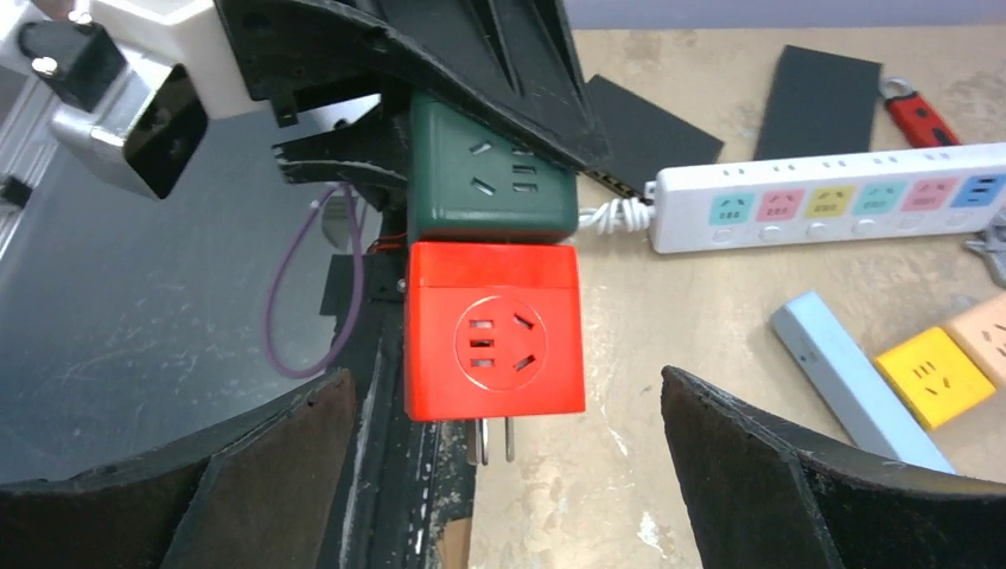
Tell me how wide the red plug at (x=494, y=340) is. 5.9 centimetres
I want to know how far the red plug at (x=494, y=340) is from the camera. 16.8 centimetres
